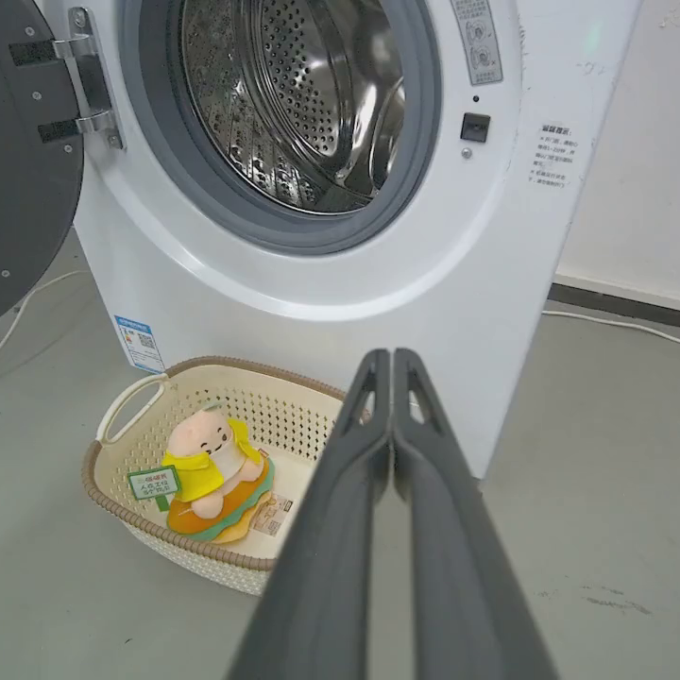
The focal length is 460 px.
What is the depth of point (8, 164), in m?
0.45
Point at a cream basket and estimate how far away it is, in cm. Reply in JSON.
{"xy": [288, 407], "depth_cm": 63.5}
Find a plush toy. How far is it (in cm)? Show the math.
Location: (225, 470)
Opposite edges: (166, 450), (257, 505)
Apparent size = sqrt((257 - 166)^2 + (505 - 450)^2) = 106 px
True size ≈ 13.4 cm
Depth = focal length * true size / apparent size = 460 * 13.4 / 106 = 58.2 cm
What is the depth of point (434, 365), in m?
0.53
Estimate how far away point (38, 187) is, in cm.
48.1
